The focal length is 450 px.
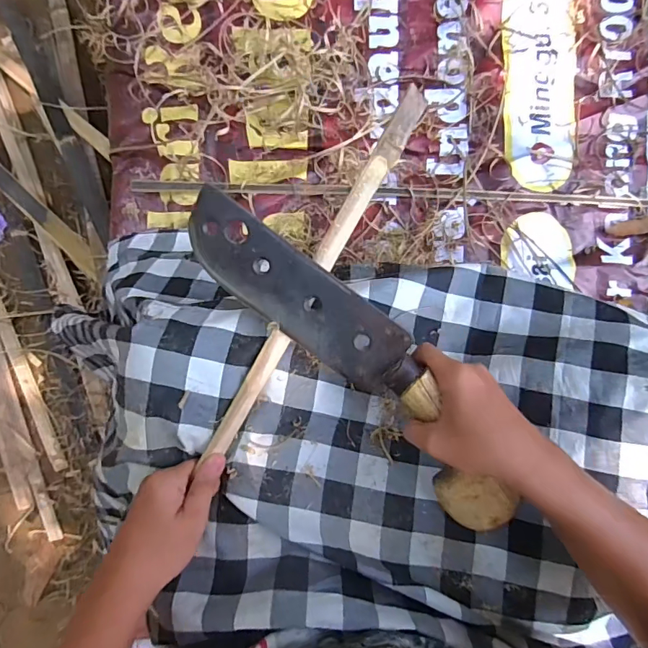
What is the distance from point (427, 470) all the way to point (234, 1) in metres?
0.622

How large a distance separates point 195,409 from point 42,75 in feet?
3.018

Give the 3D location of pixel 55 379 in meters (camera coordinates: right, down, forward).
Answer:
(-0.566, 0.121, 1.021)

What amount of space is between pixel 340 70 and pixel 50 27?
775mm

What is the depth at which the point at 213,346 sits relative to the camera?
15.90 inches

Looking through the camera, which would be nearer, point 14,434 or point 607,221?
point 607,221

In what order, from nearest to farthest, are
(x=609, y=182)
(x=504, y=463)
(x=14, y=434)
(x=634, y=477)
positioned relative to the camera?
(x=504, y=463) → (x=634, y=477) → (x=609, y=182) → (x=14, y=434)

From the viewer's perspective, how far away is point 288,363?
418 mm

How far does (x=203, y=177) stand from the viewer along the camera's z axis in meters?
0.610

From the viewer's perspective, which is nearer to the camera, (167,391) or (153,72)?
(167,391)

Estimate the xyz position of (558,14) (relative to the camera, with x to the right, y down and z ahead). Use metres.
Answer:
(0.323, -0.423, 0.594)

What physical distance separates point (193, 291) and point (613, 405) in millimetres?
429

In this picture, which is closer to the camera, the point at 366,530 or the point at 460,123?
the point at 366,530

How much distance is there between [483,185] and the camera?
59.0 centimetres

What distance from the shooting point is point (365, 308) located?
373 mm

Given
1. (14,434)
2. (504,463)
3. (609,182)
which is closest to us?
(504,463)

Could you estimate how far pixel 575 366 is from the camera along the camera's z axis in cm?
39.0

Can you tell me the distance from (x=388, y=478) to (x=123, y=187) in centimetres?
50.3

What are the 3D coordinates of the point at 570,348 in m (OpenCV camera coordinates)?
(0.230, 0.023, 0.400)

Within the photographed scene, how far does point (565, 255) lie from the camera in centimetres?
58.2

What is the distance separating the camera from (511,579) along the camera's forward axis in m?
0.397

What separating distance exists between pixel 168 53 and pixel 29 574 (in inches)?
42.03

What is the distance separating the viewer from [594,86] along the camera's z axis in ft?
1.953
